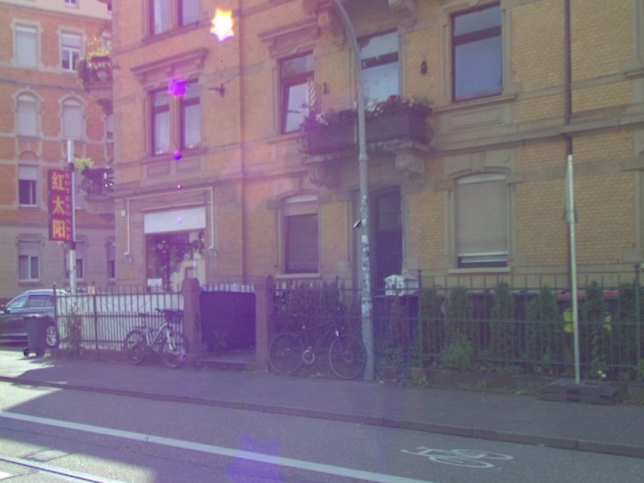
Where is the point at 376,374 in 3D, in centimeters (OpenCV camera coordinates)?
(79, 196, 1139)

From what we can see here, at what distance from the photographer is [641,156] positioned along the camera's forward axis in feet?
50.9

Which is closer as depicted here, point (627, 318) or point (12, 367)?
point (627, 318)

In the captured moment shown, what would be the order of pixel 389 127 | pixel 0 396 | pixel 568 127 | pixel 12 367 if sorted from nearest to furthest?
pixel 0 396
pixel 12 367
pixel 568 127
pixel 389 127

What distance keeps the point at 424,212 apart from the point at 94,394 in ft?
31.2

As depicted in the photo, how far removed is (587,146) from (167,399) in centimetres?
1014

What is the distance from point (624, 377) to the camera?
10033mm

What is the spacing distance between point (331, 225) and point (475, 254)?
140 inches

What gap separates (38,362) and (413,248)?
29.4 ft

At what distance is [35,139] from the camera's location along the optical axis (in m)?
38.1

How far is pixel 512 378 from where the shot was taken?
10486mm

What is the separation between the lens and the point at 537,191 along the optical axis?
16593mm

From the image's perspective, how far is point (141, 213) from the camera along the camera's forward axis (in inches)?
865

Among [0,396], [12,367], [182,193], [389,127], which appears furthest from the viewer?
[182,193]

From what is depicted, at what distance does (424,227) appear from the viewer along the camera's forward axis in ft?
58.1

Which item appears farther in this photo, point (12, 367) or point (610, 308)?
point (12, 367)

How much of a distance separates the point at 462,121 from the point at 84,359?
9.77 meters

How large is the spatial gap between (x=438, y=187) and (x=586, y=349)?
755 cm

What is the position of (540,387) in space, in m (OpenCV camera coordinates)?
(2.80, 1.89, 10.30)

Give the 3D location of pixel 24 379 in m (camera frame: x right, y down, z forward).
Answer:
(-5.19, 2.35, 12.07)

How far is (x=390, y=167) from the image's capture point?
18246 millimetres

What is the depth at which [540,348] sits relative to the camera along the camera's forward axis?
10843 millimetres

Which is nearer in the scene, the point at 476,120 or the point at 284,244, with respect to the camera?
the point at 476,120
